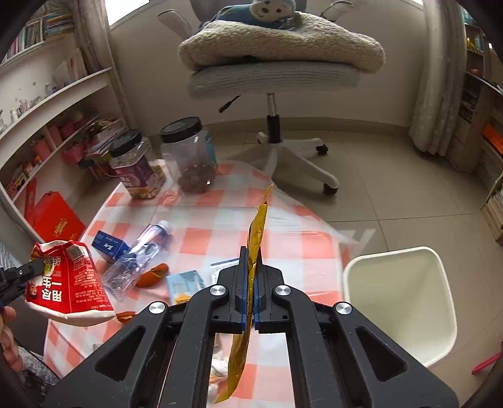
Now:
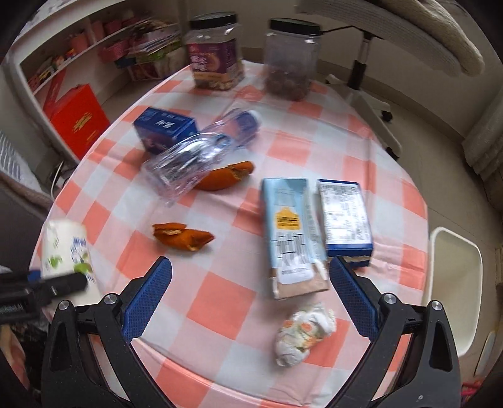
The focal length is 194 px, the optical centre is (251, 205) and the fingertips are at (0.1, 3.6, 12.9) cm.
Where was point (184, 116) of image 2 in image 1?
[118, 238]
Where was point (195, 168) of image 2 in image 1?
[130, 275]
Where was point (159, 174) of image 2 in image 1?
[106, 286]
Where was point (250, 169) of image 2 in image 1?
[165, 269]
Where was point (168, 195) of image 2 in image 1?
[119, 295]
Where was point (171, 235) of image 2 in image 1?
[127, 319]
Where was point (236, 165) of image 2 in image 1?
[155, 268]
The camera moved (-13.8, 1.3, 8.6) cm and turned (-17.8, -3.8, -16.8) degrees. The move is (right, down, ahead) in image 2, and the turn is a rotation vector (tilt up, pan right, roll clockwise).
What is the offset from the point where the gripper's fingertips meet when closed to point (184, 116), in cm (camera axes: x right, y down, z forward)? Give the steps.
Match in image 1: (118, 238)
Lens distortion: too large to triangulate
Estimated depth ≈ 22.0 cm
Right of the camera ≈ -8.6 cm
Down from the camera ≈ -11.4 cm
Offset = (right, down, depth) − fingertips = (-8.6, -11.4, 22.0) − (0.1, 3.6, 12.9) = (-8.7, -15.0, 9.1) cm
Between the fingers? no
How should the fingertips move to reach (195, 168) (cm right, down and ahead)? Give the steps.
Match in image 1: (130, 275)
Lens distortion: too large to triangulate
Estimated depth ≈ 17.9 cm
Right of the camera ≈ -5.4 cm
Down from the camera ≈ -3.6 cm
Offset = (right, down, depth) − fingertips = (-5.4, -3.6, 17.9) − (0.1, 3.6, 12.9) = (-5.5, -7.2, 5.0) cm
Between the fingers? no
